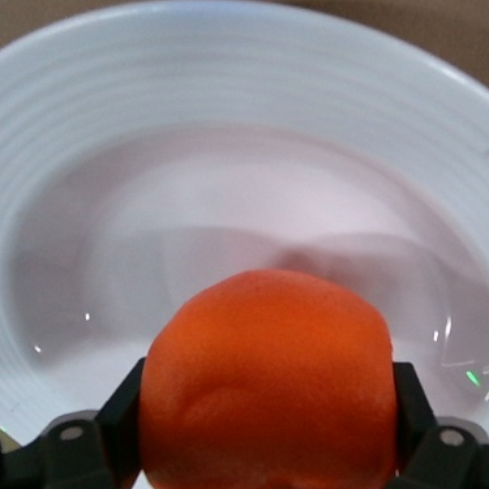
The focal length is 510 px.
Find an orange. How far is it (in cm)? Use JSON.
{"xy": [267, 400], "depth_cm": 11.3}
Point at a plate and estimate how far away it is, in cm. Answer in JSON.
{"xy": [145, 150], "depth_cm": 13.6}
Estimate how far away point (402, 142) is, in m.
0.116
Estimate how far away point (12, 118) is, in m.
0.121
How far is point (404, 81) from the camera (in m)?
0.106
